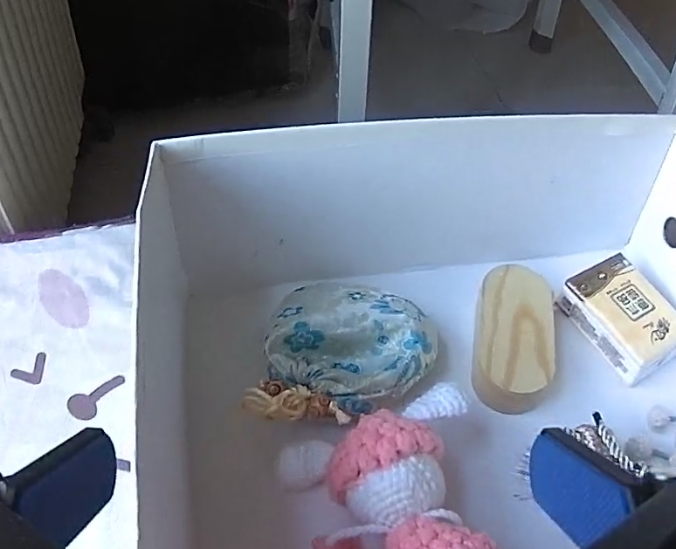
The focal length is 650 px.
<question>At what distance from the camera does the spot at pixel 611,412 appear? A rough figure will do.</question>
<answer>That's 307 millimeters.</answer>
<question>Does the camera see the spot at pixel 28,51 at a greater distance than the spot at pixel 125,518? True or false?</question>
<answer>True.</answer>
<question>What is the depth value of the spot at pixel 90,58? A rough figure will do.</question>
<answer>581 millimeters from the camera.</answer>
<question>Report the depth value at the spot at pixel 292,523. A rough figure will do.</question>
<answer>I'd say 289 millimeters.</answer>
